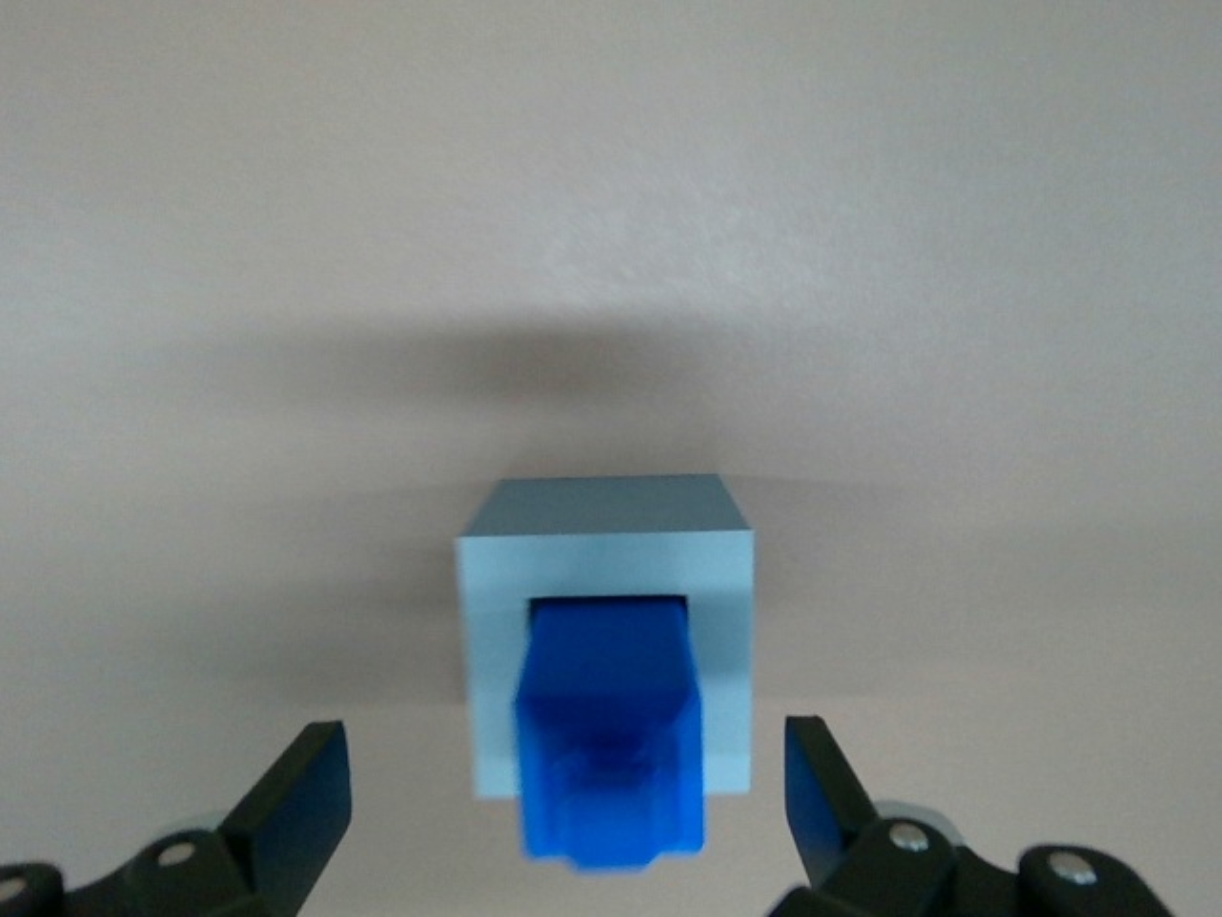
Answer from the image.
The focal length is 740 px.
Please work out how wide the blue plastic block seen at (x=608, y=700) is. around 43 millimeters
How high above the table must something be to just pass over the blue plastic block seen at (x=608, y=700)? around 144 millimeters
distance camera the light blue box around 223 millimeters
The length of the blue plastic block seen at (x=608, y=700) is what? around 74 millimeters
